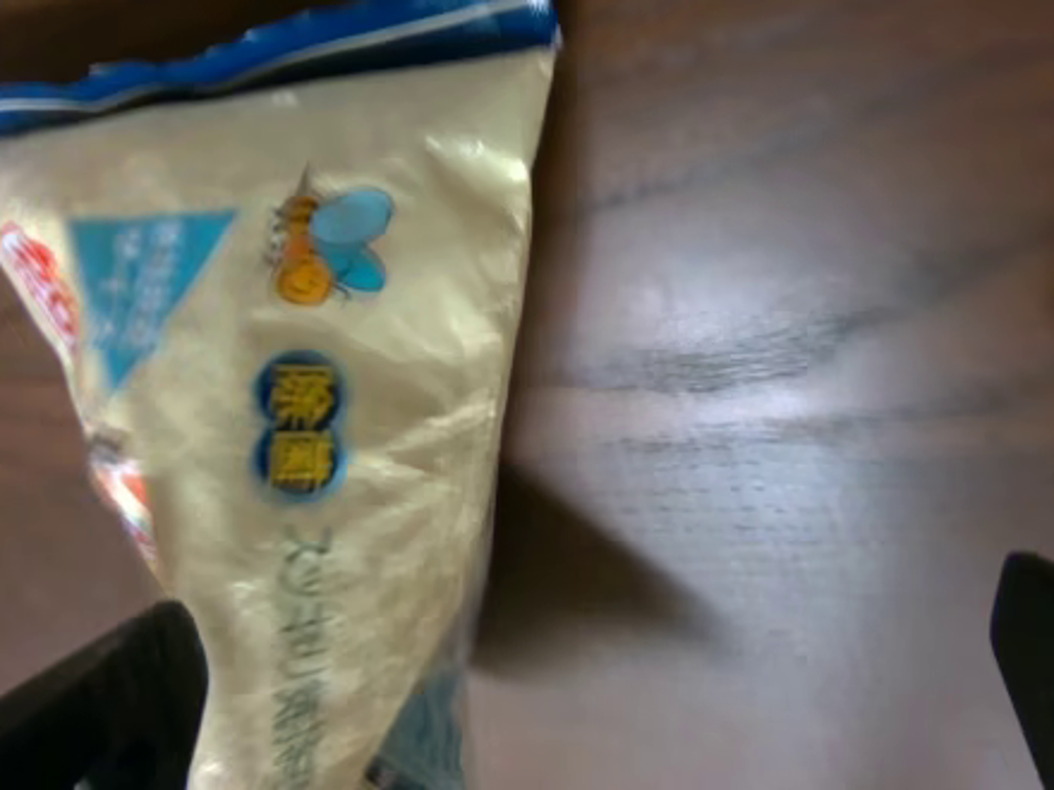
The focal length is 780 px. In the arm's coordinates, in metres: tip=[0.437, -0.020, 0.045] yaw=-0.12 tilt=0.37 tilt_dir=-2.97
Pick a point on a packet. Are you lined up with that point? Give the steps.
Packet: pixel (250, 204)
Going straight down, the gripper lands at: (682, 395)
Offset right in the picture ≈ -0.058 m
Offset up in the picture ≈ 0.039 m
Picture right, in the arm's axes = (cos(yaw), sin(yaw)) = (cos(-0.12), sin(-0.12)) = (0.993, -0.120)
Picture up, in the arm's axes = (-sin(yaw), cos(yaw)) = (0.120, 0.993)
Move = offset right * picture right + offset up * picture up = -0.058 * (0.993, -0.120) + 0.039 * (0.120, 0.993) = (-0.053, 0.046) m
New position = tip + move = (0.437, -0.020) + (-0.053, 0.046) = (0.384, 0.026) m
Distance to move = sqrt((-0.053)^2 + 0.046^2) = 0.070 m
Lined up (within 0.02 m)? 0.070 >= 0.02, so no
